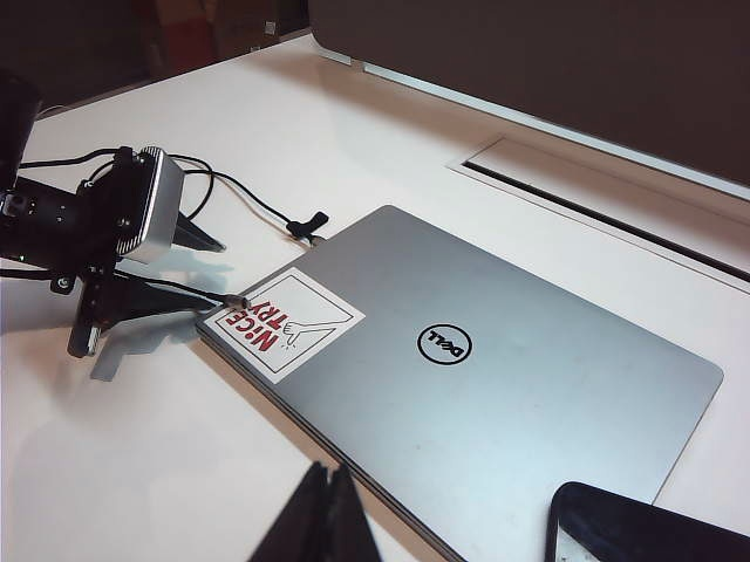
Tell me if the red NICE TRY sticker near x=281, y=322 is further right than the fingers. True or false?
false

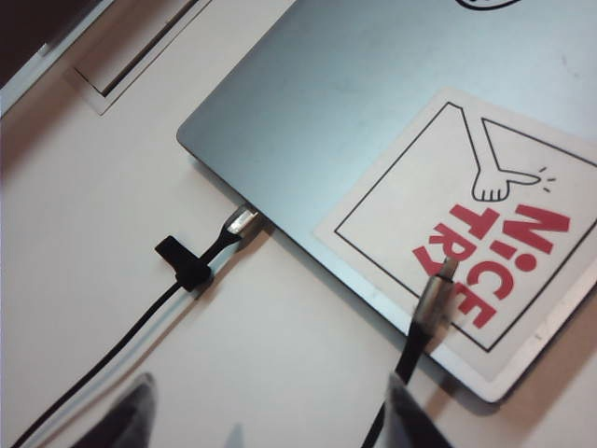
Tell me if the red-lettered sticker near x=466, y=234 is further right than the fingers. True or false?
true

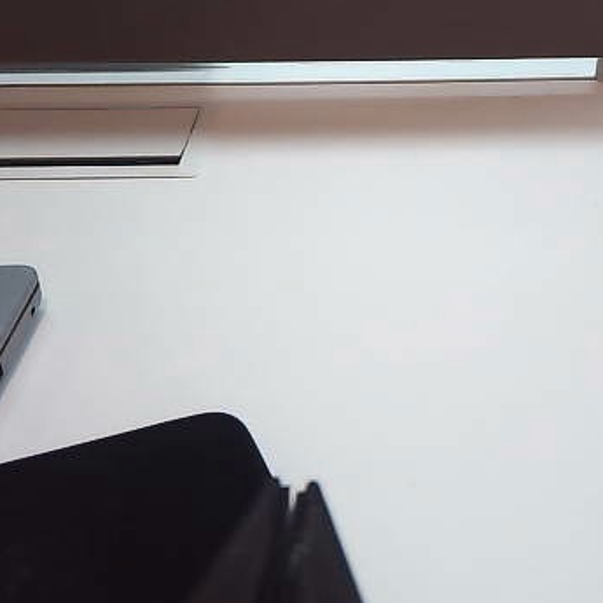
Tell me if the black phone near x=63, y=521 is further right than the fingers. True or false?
false

